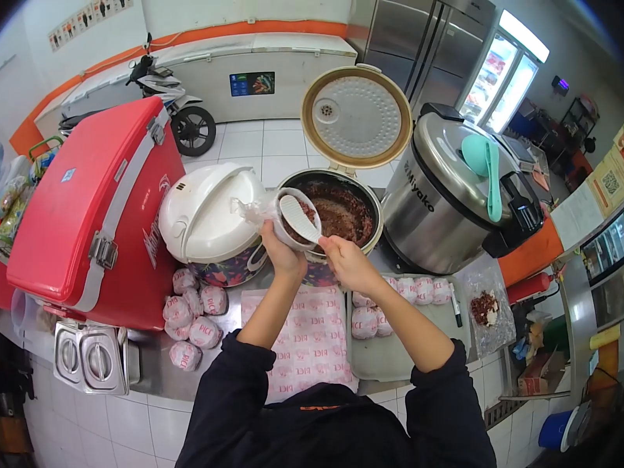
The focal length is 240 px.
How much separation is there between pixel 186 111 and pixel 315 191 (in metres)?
2.02

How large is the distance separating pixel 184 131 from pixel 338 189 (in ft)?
6.34

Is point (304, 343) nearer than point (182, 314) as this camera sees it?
No

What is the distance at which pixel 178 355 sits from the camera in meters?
0.46

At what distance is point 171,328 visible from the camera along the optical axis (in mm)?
490

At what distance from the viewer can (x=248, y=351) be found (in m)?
0.33

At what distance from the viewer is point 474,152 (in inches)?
15.78

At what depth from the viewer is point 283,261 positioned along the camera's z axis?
35.6cm

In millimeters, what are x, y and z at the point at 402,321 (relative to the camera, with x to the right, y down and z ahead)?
(131, 124, 311)

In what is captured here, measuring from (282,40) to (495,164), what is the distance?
232.0cm

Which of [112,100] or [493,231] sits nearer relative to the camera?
[493,231]

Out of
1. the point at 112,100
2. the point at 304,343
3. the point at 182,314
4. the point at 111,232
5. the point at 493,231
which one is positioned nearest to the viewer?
the point at 111,232

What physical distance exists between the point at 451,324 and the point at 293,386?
0.50 metres

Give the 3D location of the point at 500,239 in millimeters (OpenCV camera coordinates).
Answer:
(426, 5, 416)

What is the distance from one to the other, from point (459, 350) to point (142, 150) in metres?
0.68

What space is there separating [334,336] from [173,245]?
43.6 centimetres

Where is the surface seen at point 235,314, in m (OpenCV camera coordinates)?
(-0.198, 0.206, 0.574)

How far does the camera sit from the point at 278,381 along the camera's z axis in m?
0.50

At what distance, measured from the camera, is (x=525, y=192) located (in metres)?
0.40

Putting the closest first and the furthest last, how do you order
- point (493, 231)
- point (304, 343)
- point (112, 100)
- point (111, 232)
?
point (111, 232) < point (493, 231) < point (304, 343) < point (112, 100)

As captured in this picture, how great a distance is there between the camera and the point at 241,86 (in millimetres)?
1883

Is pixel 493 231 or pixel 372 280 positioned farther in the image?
pixel 493 231

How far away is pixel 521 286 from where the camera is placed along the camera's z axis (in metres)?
1.26
